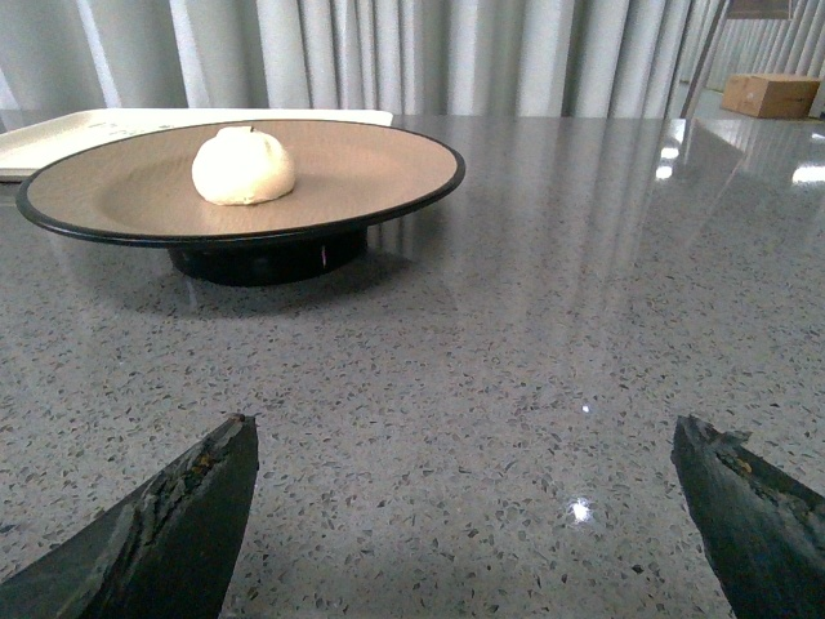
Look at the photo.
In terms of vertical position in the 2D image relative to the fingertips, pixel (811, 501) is further down.
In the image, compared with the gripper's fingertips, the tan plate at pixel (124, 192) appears higher.
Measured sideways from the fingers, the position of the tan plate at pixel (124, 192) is 16.7 cm to the left.
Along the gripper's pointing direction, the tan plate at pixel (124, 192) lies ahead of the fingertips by 20.0 cm.
